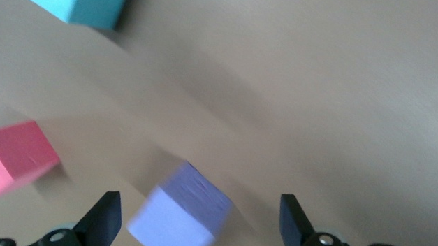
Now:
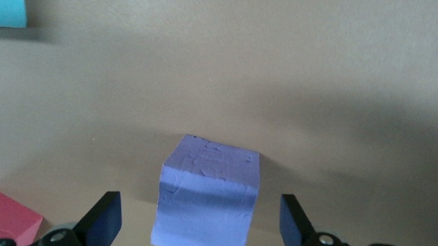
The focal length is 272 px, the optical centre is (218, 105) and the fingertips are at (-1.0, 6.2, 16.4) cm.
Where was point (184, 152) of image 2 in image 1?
[177, 178]
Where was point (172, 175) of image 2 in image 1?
[162, 196]
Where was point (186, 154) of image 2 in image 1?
[178, 182]
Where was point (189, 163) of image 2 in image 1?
[177, 192]
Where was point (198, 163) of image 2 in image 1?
[182, 194]
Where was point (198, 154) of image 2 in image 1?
[186, 184]
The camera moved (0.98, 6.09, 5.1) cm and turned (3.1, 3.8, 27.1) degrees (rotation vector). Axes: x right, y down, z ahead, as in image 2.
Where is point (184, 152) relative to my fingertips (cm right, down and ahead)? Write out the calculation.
Match in image 1: (177, 178)
Lens distortion: small
Corrected for the turn = (177, 178) rotated by (-3.1, -3.8, -27.1) degrees = (201, 209)
Disparity in y = 209 - 152 = 57 px
Pixels from centre = 209 - 105 = 104 px
Depth = (focal length × move down - pixels from centre × move ahead) / disparity = (272 × 6.09 - 104 × 5.1) / 57 = (1656.48 - 530.4) / 57 = 1126.08 / 57 = 19.8 cm
Right of the camera = (x - centre x) × depth / focal length = (184 - 218) × 19.8 / 272 = -2.5 cm
Down from the camera = (y - centre y) × depth / focal length = (152 - 105) × 19.8 / 272 = 3.4 cm
From the fingertips = (right, down, depth) - fingertips = (-2.5, 3.4, 19.8) - (-1.0, 6.2, 16.4) = (-1.5, -2.8, 3.4) cm
Between the fingers? no
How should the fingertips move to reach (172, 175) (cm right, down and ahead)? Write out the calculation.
Match in image 1: (162, 196)
Lens distortion: small
Corrected for the turn = (162, 196) rotated by (-3.1, -3.8, -27.1) degrees = (195, 234)
Disparity in y = 234 - 175 = 59 px
Pixels from centre = 234 - 105 = 129 px
Depth = (focal length × move down - pixels from centre × move ahead) / disparity = (272 × 6.09 - 129 × 5.1) / 59 = (1656.48 - 657.9) / 59 = 998.58 / 59 = 16.9 cm
Right of the camera = (x - centre x) × depth / focal length = (172 - 218) × 16.9 / 272 = -2.9 cm
Down from the camera = (y - centre y) × depth / focal length = (175 - 105) × 16.9 / 272 = 4.3 cm
From the fingertips = (right, down, depth) - fingertips = (-2.9, 4.3, 16.9) - (-1.0, 6.2, 16.4) = (-1.9, -1.9, 0.5) cm
Between the fingers? no
